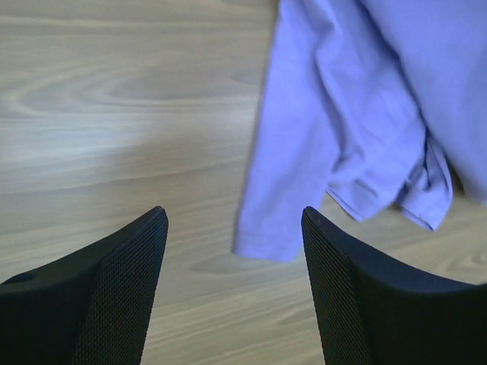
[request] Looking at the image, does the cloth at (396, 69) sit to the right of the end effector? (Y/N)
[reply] Y
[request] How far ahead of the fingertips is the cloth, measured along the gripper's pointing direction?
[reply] 173 mm
